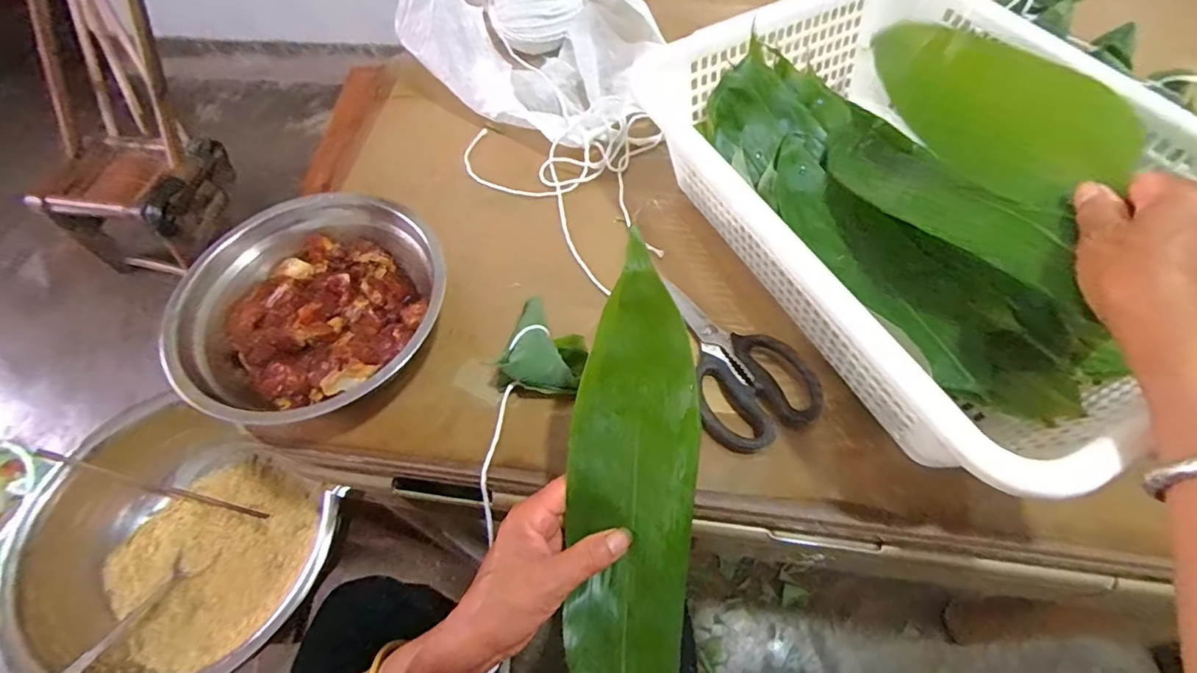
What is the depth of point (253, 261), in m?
0.413
